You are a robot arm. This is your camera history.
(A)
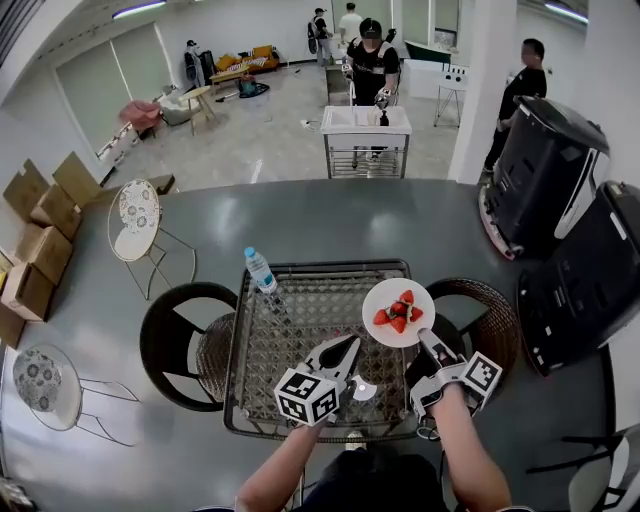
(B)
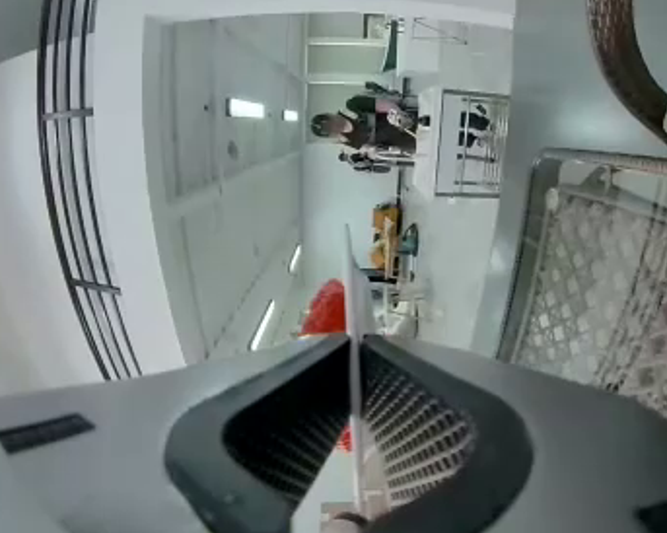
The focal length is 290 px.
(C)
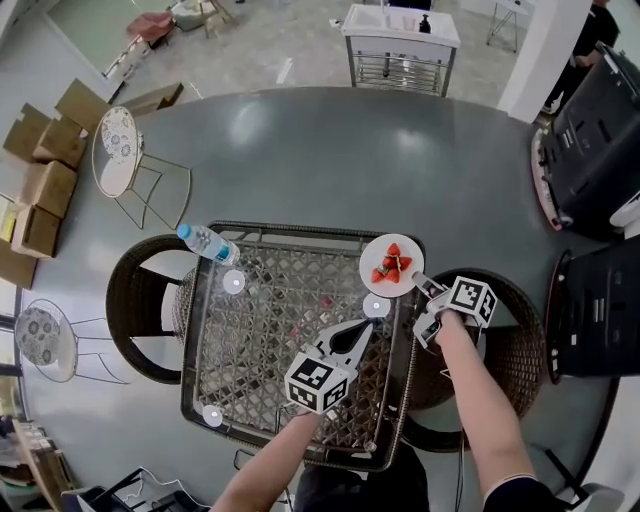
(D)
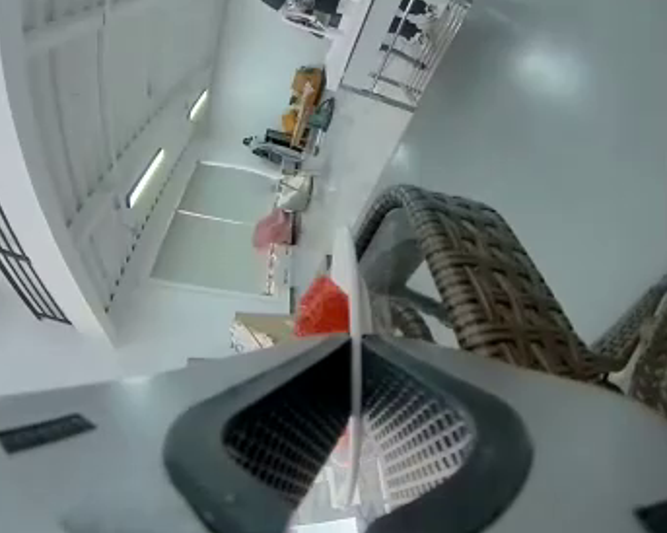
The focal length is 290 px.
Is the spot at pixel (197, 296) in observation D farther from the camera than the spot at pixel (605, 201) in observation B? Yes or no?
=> yes
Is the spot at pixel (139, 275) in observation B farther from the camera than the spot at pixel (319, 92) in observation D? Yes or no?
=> no
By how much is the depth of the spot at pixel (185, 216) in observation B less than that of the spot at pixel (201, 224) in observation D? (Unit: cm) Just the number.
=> 244.5
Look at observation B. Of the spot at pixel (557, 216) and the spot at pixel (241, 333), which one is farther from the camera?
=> spot at pixel (241, 333)
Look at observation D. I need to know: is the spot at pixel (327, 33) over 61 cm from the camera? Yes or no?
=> yes
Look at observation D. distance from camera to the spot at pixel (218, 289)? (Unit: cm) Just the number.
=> 450.4
